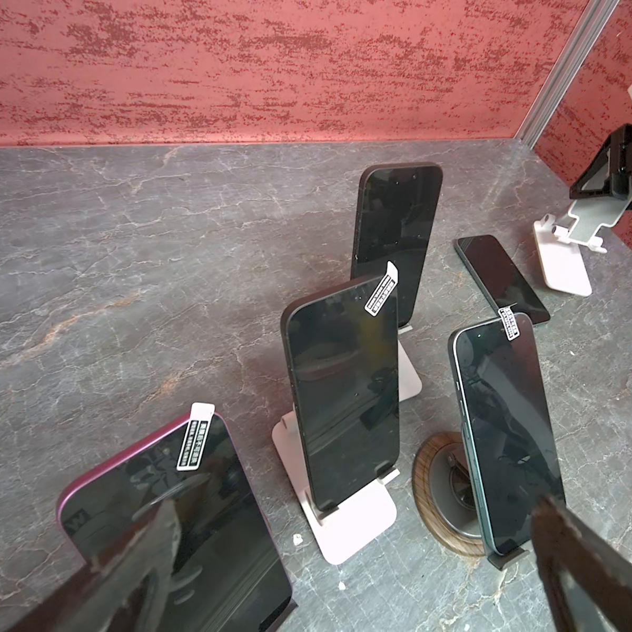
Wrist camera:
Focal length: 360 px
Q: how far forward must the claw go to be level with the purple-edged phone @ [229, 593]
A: Approximately 0.051 m.
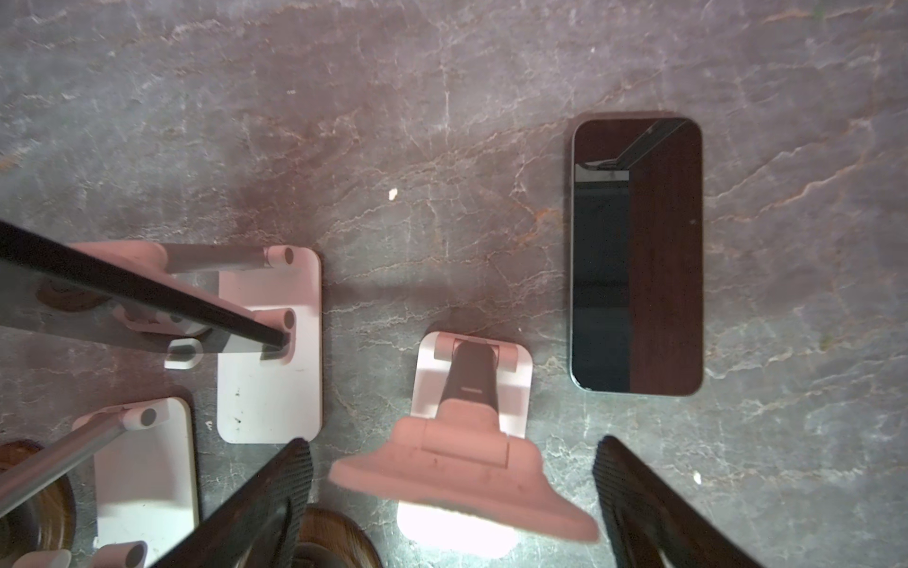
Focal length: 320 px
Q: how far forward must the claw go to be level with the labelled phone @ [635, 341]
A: Approximately 0.080 m.
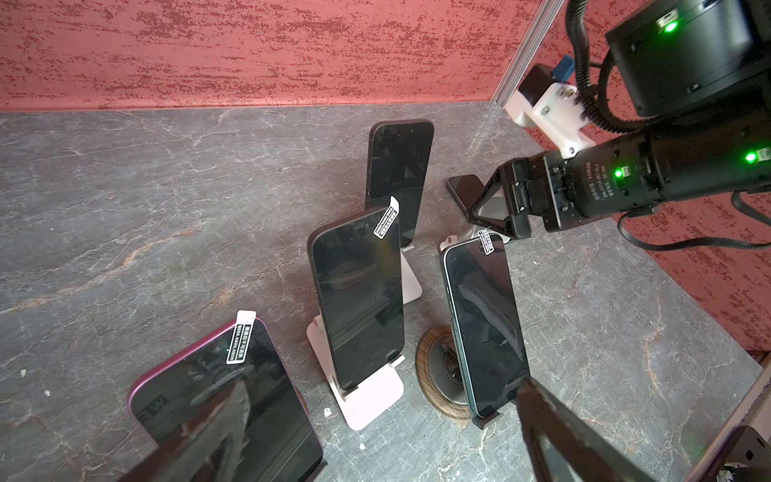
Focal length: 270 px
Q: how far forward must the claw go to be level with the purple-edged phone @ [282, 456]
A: Approximately 0.051 m.
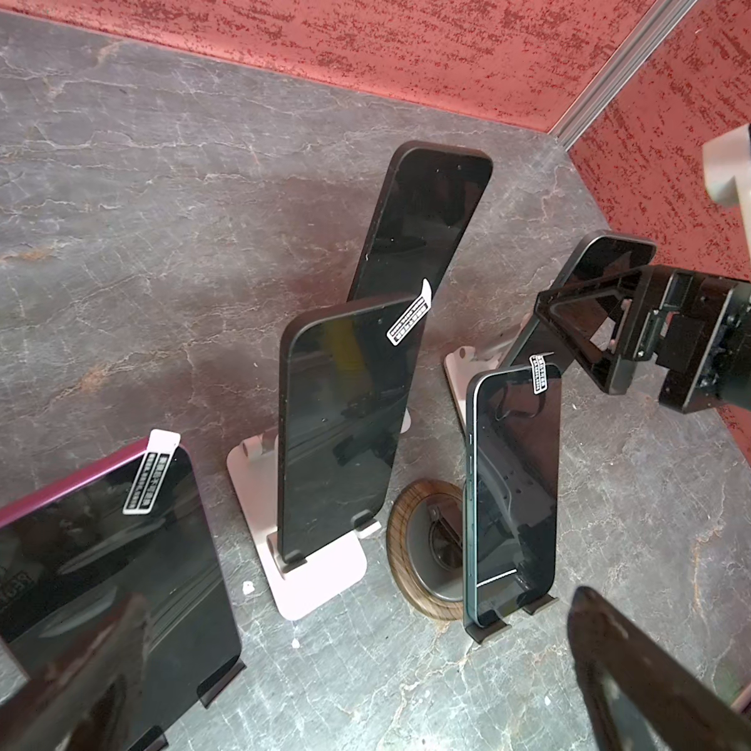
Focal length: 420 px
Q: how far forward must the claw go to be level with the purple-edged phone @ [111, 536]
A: Approximately 0.048 m.
